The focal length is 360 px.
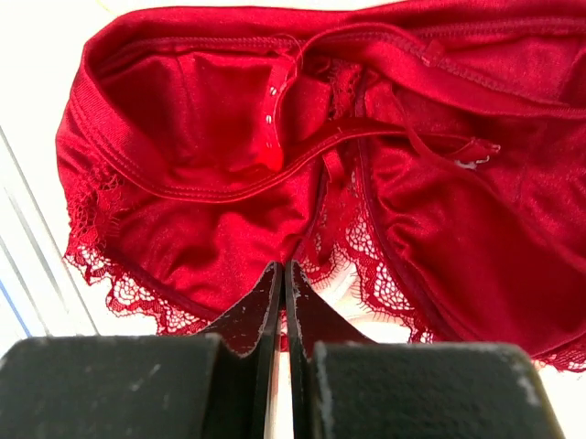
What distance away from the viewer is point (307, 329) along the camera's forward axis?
0.266 ft

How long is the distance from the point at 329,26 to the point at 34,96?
191 millimetres

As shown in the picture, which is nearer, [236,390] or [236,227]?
[236,390]

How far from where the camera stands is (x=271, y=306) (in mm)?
96

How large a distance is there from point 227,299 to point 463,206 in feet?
0.394

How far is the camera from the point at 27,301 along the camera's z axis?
0.279 m

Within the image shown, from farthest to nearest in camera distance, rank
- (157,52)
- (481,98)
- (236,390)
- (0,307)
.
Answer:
(0,307) > (157,52) > (481,98) > (236,390)

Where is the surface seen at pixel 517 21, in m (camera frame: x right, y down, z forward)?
(0.086, -0.077, 0.136)

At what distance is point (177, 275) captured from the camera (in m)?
0.184

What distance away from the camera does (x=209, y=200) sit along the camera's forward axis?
16.5cm

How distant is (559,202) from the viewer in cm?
14.5

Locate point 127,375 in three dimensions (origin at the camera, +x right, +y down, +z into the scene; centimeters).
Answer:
(-1.5, 1.4, 3.2)

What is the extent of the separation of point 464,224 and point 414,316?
0.149ft

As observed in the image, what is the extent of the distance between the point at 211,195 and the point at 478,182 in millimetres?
117

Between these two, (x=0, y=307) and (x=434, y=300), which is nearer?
(x=434, y=300)

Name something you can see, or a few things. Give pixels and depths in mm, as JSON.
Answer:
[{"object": "bra", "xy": [211, 210], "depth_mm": 181}]

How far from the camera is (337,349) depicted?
34 millimetres

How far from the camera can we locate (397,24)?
0.474 feet
